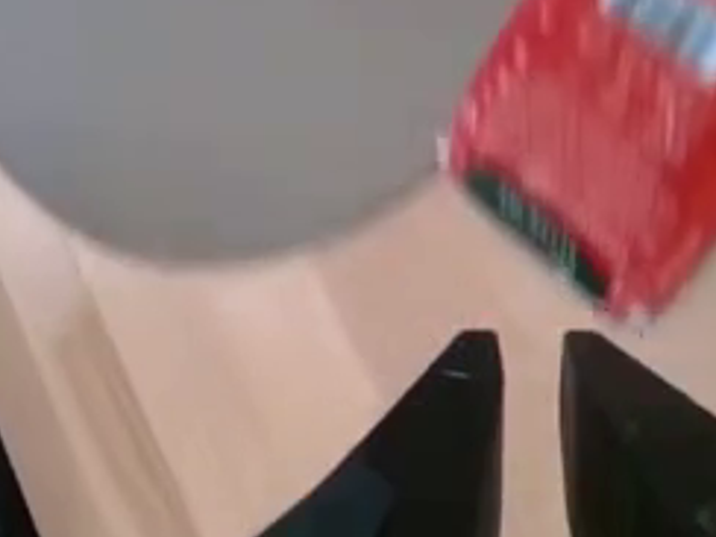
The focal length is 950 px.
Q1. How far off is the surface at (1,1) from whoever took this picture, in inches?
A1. Close to 14.2 inches.

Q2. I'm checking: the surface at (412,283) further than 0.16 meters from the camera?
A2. Yes

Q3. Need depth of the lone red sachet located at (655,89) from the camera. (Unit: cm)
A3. The depth is 18.5 centimeters.

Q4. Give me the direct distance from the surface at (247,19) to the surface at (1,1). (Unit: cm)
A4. Just about 13.9 centimeters.

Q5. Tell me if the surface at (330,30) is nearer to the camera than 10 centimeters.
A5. No

